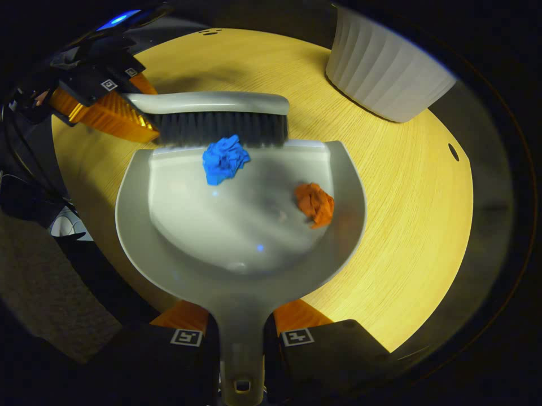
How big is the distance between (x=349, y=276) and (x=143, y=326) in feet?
0.605

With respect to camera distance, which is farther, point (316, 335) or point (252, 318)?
point (252, 318)

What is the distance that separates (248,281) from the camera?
0.133 metres

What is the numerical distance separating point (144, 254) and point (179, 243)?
0.038 meters

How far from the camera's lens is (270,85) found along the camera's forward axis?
0.213 meters

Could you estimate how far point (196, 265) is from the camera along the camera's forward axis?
5.37 inches

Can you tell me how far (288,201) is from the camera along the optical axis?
169 millimetres

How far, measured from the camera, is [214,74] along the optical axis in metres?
0.209

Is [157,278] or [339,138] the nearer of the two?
[157,278]

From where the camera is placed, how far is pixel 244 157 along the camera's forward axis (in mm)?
165

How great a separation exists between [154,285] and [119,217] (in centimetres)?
8.9

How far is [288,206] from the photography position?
0.168 meters

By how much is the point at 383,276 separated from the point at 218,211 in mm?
208

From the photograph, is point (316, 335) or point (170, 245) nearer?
point (316, 335)

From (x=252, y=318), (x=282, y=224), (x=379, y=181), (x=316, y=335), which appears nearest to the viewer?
(x=316, y=335)

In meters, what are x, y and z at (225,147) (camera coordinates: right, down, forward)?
(-0.040, -0.058, 0.154)

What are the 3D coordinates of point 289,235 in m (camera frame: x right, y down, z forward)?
(0.018, 0.033, 0.162)

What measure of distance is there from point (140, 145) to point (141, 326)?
0.702ft

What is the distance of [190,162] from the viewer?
0.162 metres

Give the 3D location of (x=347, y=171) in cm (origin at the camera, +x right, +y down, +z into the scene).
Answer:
(7.4, -3.4, 15.9)

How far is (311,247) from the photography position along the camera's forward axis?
0.158m

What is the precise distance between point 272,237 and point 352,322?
10.8 centimetres

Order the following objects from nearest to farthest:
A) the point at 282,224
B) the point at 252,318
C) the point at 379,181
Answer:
the point at 252,318, the point at 282,224, the point at 379,181
